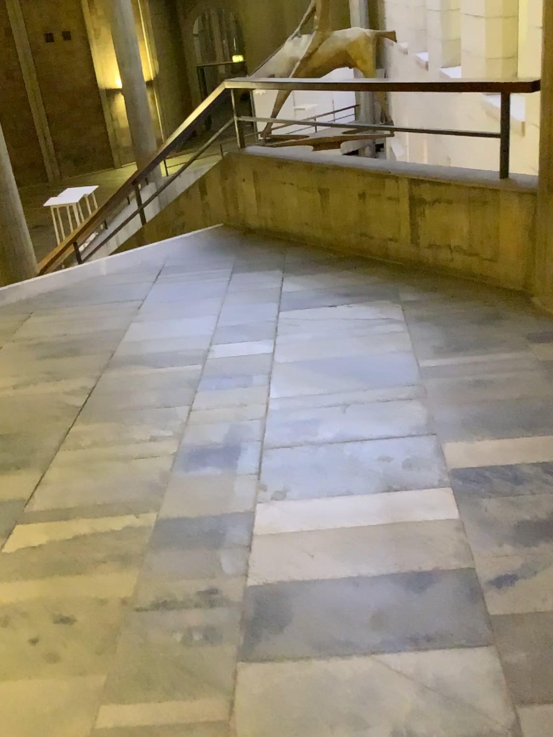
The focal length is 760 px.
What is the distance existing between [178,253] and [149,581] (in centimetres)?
305

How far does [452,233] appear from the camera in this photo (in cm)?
377

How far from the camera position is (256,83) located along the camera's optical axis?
4.80 m

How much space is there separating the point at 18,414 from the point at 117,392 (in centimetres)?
40

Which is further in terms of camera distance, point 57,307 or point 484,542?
point 57,307

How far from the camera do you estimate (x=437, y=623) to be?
1811mm

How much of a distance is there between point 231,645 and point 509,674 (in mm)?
643

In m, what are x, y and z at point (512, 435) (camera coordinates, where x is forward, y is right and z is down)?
(2.49, 0.78, 0.22)

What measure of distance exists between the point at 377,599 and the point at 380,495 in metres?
0.44

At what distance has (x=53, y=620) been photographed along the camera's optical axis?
1995 millimetres

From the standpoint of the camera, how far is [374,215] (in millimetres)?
4175

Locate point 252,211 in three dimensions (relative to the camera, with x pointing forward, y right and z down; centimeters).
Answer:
(496, -15, -103)

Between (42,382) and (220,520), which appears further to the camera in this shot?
(42,382)

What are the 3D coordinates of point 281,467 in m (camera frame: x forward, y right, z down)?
(2.49, 0.02, 0.32)

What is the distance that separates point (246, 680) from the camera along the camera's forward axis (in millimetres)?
1740

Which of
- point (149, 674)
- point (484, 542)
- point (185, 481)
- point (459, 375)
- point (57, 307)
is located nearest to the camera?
point (149, 674)

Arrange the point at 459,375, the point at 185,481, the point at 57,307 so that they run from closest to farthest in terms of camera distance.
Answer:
the point at 185,481 → the point at 459,375 → the point at 57,307

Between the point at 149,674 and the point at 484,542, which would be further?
the point at 484,542

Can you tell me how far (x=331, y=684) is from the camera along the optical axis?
1700 mm

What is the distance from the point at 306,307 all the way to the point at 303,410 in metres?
1.03

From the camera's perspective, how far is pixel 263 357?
10.7 feet

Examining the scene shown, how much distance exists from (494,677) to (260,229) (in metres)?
3.69

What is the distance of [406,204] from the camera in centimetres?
397
